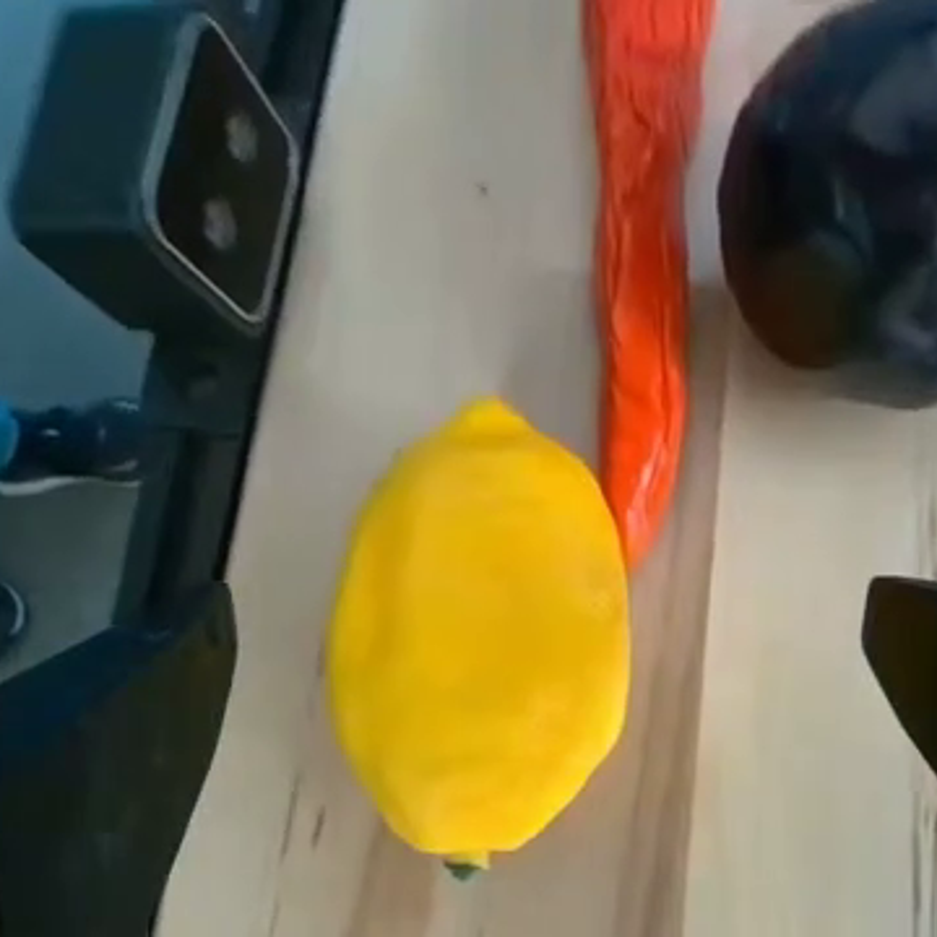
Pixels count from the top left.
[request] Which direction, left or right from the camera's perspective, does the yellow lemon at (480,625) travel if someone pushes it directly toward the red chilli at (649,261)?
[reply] Right
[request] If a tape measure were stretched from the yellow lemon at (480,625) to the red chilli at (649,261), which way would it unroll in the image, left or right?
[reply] Right
